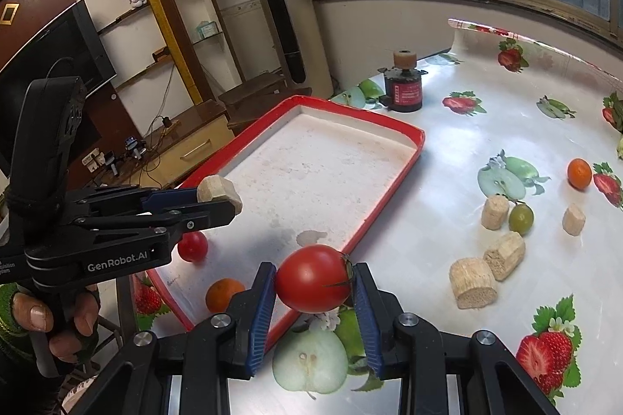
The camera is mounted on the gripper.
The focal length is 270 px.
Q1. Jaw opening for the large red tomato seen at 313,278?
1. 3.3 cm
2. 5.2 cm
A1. 1

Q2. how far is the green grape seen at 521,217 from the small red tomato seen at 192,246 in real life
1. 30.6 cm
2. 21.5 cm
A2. 1

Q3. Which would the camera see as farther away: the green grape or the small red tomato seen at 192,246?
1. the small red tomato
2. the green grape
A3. 1

